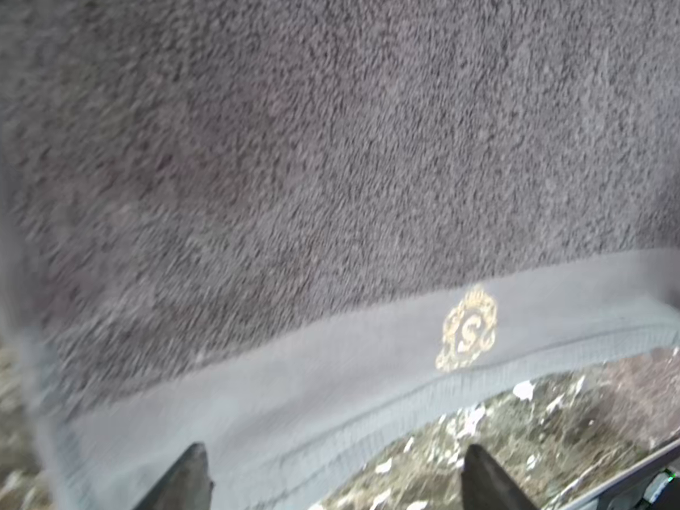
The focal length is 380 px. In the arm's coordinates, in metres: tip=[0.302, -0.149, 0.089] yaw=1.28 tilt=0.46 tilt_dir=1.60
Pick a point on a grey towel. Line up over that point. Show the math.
Grey towel: pixel (341, 153)
Going straight down, the gripper lands at: (257, 335)
Error right in the picture ~ 0.033 m
Error up in the picture ~ 0.064 m
Picture right, in the arm's axes = (cos(yaw), sin(yaw)) = (cos(1.28), sin(1.28)) = (0.287, 0.958)
Picture up, in the arm's axes = (-sin(yaw), cos(yaw)) = (-0.958, 0.287)
Move = error right * picture right + error up * picture up = 0.033 * (0.287, 0.958) + 0.064 * (-0.958, 0.287) = (-0.052, 0.050) m
Target = tip + move = (0.302, -0.149) + (-0.052, 0.050) = (0.250, -0.099) m
Length of the move = sqrt((-0.052)**2 + 0.050**2) = 0.072 m
Already lined up (within 0.02 m)? 0.072 >= 0.02, so no
